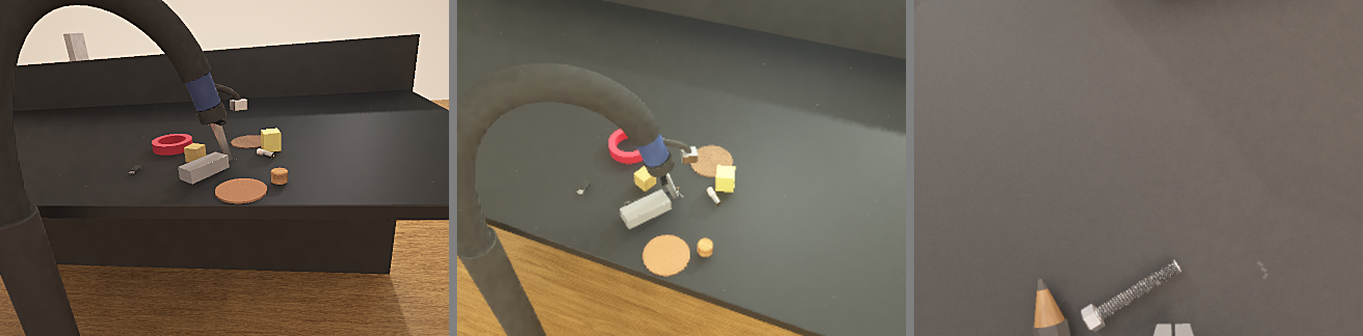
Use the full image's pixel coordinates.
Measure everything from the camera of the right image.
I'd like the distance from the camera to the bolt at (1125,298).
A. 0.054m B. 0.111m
B
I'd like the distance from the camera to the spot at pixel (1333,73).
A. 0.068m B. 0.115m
B
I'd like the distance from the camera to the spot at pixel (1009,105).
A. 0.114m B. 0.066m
A
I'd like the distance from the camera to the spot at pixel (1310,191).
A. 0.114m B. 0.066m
A
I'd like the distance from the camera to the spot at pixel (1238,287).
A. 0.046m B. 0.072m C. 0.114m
C
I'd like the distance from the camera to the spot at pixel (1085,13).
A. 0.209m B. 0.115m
B
